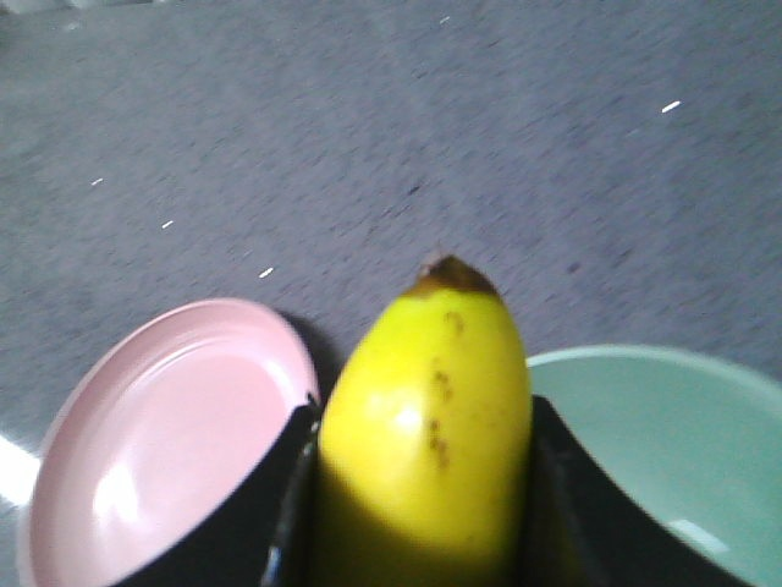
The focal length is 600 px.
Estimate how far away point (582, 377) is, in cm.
22.5
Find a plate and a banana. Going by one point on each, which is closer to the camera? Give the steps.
Plate: pixel (164, 428), depth: about 39.3 cm
Banana: pixel (428, 422), depth: about 8.6 cm
Comparison: 8.6 < 39.3
Answer: banana
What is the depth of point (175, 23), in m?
0.673
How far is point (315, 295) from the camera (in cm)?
40.5
